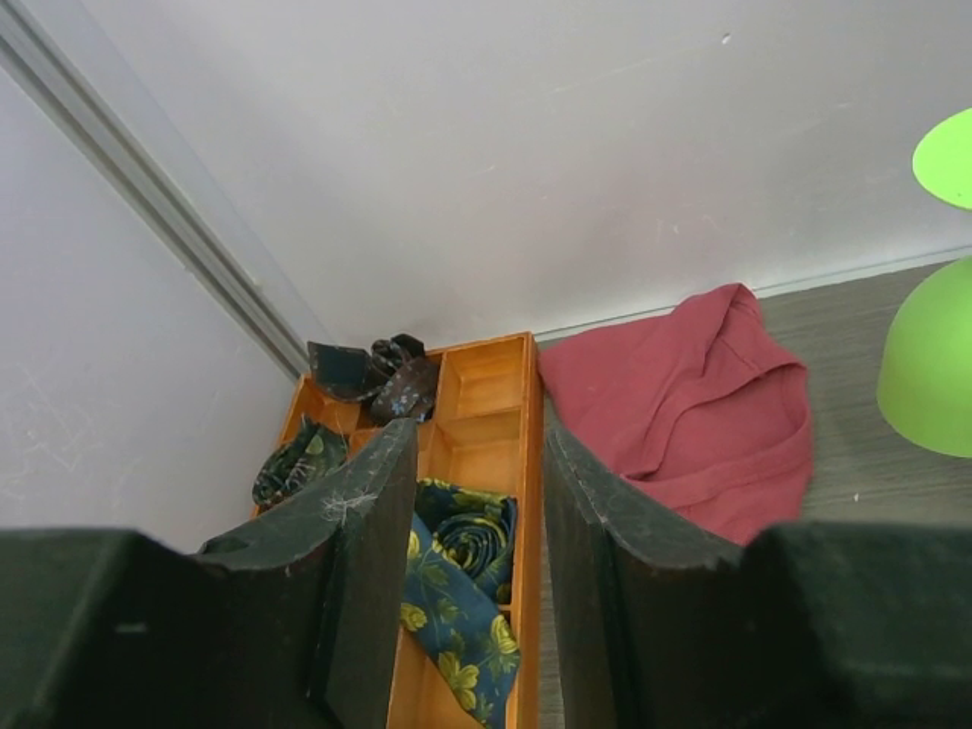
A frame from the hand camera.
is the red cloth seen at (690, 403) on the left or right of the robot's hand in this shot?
right
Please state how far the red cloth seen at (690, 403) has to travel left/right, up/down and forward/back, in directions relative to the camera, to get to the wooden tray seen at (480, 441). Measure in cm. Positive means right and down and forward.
(-16.8, +3.9, +6.9)
